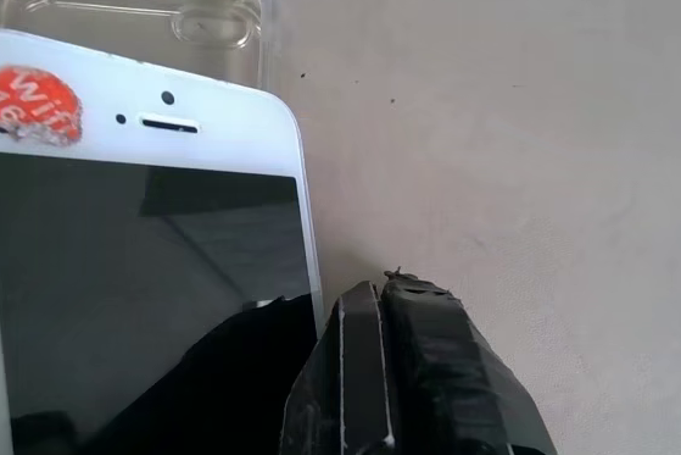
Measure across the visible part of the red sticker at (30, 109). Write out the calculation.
Real size ~ 1.1 cm
Edges: (27, 138), (36, 69)
Size in the image = sqrt((36 - 27)**2 + (138 - 69)**2) = 70 px
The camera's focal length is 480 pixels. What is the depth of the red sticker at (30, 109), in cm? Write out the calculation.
Depth = focal length * real size / size in the image = 480 * 1.1 / 70 = 7.5 cm
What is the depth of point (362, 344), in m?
0.07
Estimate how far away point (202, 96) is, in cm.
9.3
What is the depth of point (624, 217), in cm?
12.7
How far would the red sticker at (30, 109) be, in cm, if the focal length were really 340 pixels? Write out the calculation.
Depth = focal length * real size / size in the image = 340 * 1.1 / 70 = 5.3 cm
